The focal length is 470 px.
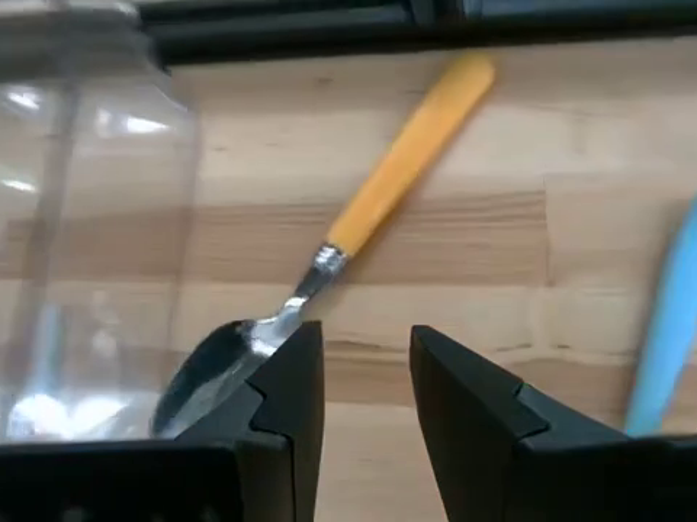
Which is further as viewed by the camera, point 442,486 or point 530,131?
point 530,131

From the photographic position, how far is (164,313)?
0.19m

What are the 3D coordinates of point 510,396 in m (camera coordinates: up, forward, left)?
(-0.020, 0.071, -0.024)

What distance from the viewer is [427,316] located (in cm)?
17.5

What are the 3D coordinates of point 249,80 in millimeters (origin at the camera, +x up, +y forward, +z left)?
(78, 200, 43)

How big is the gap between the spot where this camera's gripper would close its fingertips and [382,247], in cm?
7.6

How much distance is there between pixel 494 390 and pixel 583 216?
0.12 metres

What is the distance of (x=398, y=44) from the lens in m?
0.19

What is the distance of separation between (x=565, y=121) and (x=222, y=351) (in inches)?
6.21

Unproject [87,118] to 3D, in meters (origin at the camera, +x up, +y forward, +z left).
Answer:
(0.065, 0.206, 0.118)

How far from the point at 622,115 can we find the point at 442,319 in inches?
4.06

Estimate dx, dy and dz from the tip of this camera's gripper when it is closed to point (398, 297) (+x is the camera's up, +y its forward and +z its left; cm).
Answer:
(0.4, 6.8, -1.1)

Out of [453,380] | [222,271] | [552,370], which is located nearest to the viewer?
[453,380]

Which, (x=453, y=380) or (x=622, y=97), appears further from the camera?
(x=622, y=97)

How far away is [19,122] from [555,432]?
24.8 centimetres

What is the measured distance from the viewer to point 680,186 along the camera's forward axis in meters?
0.17

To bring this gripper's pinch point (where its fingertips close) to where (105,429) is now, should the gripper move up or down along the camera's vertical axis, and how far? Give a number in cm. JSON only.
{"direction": "down", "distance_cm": 4.8}

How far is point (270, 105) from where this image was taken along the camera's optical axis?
7.78 inches

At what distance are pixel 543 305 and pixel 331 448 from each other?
3.65 inches

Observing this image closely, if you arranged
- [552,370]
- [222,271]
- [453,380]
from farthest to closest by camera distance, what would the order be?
1. [222,271]
2. [552,370]
3. [453,380]

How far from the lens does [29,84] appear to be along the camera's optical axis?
0.697 feet

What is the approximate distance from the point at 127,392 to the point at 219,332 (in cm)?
4.5

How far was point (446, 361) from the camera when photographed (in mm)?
84

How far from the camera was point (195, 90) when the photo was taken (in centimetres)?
20.2

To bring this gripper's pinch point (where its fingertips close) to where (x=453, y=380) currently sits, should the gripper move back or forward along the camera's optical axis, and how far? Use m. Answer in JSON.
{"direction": "back", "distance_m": 0.031}

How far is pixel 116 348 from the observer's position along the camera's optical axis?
0.19 m
